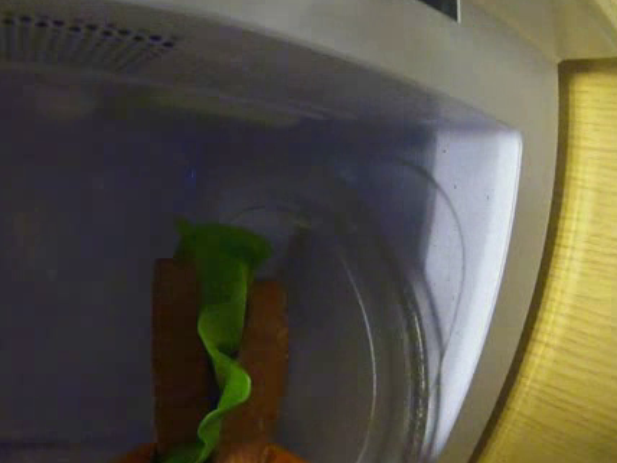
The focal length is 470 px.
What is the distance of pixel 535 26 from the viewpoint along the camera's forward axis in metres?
0.129

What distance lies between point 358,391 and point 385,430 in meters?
0.023

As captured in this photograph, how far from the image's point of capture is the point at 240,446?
0.101m

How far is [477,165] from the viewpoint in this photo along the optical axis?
0.153m

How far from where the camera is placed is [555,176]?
0.172 meters

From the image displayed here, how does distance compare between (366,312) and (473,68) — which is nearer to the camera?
(473,68)

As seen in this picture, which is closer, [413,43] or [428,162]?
[413,43]

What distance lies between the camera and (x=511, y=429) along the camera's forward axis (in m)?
0.179

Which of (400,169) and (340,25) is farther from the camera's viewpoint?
(400,169)

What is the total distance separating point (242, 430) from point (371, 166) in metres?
0.125

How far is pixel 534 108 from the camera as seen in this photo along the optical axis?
0.142 meters

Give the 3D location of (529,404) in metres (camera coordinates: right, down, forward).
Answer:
(0.102, 0.081, 0.174)

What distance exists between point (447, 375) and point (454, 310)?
0.090 ft

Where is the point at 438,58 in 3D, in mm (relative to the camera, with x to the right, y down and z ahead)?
(37, -51, 111)

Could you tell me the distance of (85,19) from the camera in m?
0.075

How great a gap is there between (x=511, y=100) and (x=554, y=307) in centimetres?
9.7

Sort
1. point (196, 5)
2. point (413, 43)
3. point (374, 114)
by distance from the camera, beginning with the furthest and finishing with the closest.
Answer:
point (374, 114)
point (413, 43)
point (196, 5)

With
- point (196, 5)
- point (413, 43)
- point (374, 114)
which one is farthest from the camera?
point (374, 114)

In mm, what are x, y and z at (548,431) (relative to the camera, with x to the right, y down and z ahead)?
(110, 92, 164)

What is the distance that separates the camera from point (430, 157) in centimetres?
16.5

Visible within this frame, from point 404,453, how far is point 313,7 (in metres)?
0.176

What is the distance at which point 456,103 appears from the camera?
12.2 centimetres

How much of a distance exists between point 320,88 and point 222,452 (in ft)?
0.374
